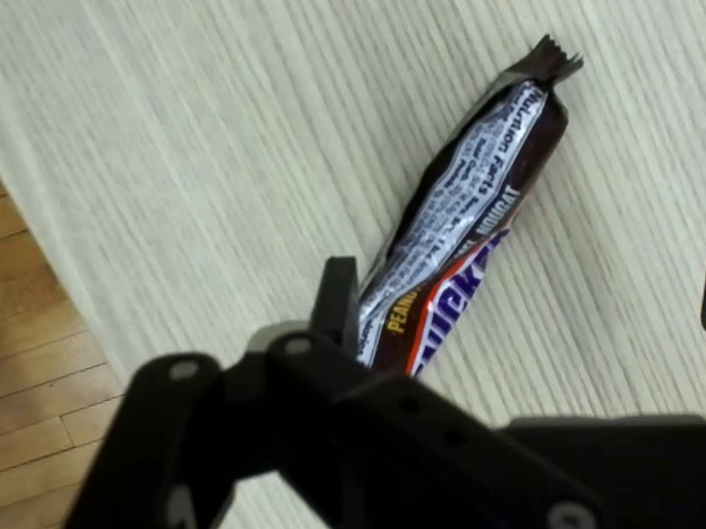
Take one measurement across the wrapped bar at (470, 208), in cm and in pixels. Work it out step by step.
Real span ≈ 3.0 cm
Endpoints: (419, 180), (508, 229)
Span in the image = sqrt((508 - 419)^2 + (229 - 180)^2) = 102 px
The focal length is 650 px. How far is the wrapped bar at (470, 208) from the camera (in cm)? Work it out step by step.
Depth = focal length * real span / span in the image = 650 * 3.0 / 102 = 19.1 cm
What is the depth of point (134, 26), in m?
0.20
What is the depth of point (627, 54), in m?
0.20
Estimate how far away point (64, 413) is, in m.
0.95
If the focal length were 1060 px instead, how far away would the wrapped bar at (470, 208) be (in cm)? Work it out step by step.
Depth = focal length * real span / span in the image = 1060 * 3.0 / 102 = 31.2 cm
